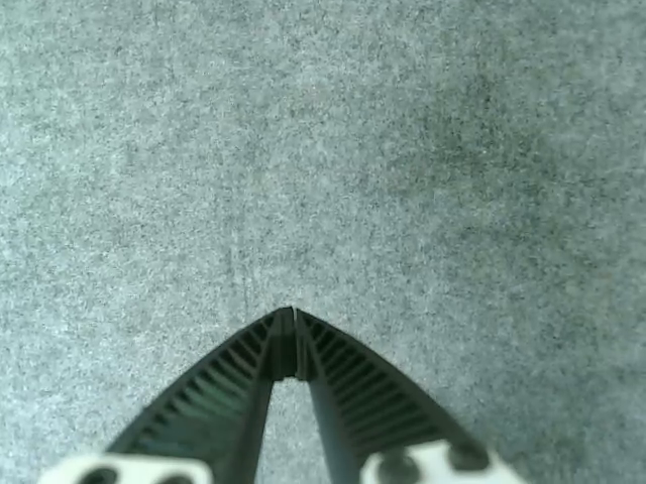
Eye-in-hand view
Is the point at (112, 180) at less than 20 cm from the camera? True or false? False.
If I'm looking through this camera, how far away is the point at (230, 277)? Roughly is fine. 27 cm.
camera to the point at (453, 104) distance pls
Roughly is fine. 25 cm.
